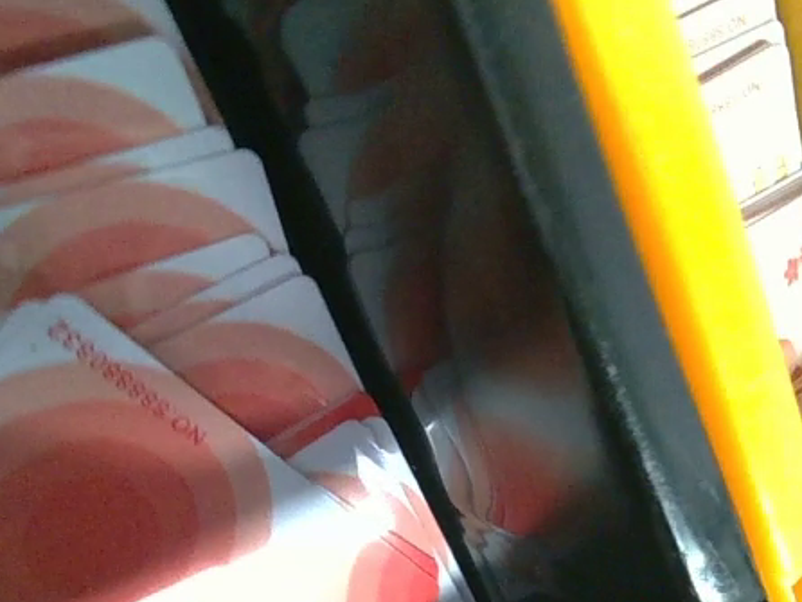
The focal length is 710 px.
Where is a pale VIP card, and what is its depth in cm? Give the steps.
Location: (44, 119)
Edge pixels: (16, 71), (43, 172)
Span in the image = √((43 − 16)² + (172 − 71)²) = 105 px
True span ≈ 1.4 cm
Depth = focal length × true span / span in the image = 710 × 1.4 / 105 = 9.5 cm
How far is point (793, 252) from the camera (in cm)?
16.3
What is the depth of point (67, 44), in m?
0.101
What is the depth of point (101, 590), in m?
0.110
